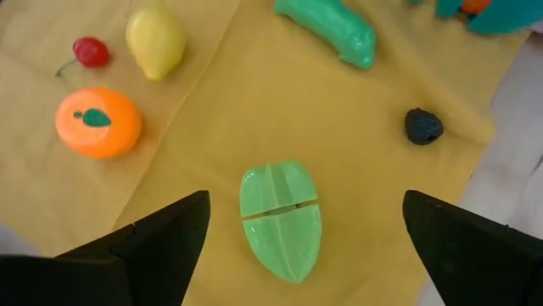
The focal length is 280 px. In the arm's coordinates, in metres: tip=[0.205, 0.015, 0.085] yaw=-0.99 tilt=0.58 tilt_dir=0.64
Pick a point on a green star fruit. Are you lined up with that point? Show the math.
Green star fruit: at (282, 222)
Where the gripper would land: (294, 210)
Gap right in the image ≈ -0.007 m
Gap up in the image ≈ -0.007 m
Image right, in the arm's axes = (cos(yaw), sin(yaw)) = (cos(-0.99), sin(-0.99)) = (0.549, -0.836)
Image up, in the arm's axes = (-sin(yaw), cos(yaw)) = (0.836, 0.549)
Move = gap right × image right + gap up × image up = -0.007 × (0.549, -0.836) + (-0.007) × (0.836, 0.549) = (-0.010, 0.002) m
Target = tip + move = (0.205, 0.015) + (-0.010, 0.002) = (0.195, 0.017) m
Length of the move = √((-0.010)² + 0.002²) = 0.010 m
Lined up (within 0.02 m)? 0.010 < 0.02, so yes
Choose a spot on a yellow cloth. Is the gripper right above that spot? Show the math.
Yellow cloth: at (254, 110)
Where the gripper would land: (294, 210)
Gap right in the image ≈ -0.029 m
Gap up in the image ≈ 0.079 m
Image right, in the arm's axes = (cos(yaw), sin(yaw)) = (cos(-0.99), sin(-0.99)) = (0.549, -0.836)
Image up, in the arm's axes = (-sin(yaw), cos(yaw)) = (0.836, 0.549)
Move = gap right × image right + gap up × image up = -0.029 × (0.549, -0.836) + 0.079 × (0.836, 0.549) = (0.050, 0.068) m
Target = tip + move = (0.205, 0.015) + (0.050, 0.068) = (0.255, 0.083) m
Length of the move = √(0.050² + 0.068²) = 0.084 m
Lined up (within 0.02 m)? 0.084 ≥ 0.02, so no
